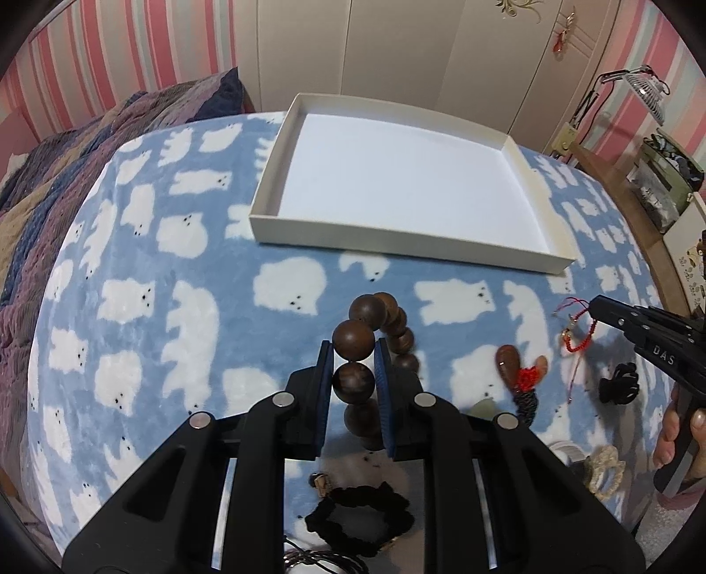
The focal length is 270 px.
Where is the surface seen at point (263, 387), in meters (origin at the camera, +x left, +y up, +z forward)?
(0.062, -0.073, 0.172)

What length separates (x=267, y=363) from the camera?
0.181 metres

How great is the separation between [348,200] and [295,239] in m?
0.074

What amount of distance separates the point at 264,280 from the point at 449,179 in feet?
0.798

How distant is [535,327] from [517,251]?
0.079 meters

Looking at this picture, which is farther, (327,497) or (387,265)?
(387,265)

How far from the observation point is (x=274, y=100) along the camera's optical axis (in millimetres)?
882

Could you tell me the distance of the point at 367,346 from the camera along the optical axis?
116mm

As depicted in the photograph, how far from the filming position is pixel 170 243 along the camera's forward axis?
0.697 ft

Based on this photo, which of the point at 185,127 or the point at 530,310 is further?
the point at 185,127

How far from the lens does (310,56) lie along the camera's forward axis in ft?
2.404

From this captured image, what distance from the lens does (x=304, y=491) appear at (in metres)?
0.140

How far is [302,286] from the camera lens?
0.699 ft

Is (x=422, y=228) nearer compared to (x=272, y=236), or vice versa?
(x=272, y=236)

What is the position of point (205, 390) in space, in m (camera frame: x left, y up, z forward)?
(0.105, -0.077, 0.163)

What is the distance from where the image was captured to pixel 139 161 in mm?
264

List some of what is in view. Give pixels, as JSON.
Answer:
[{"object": "black scrunchie", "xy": [360, 517]}]

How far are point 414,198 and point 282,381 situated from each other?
21.9 centimetres
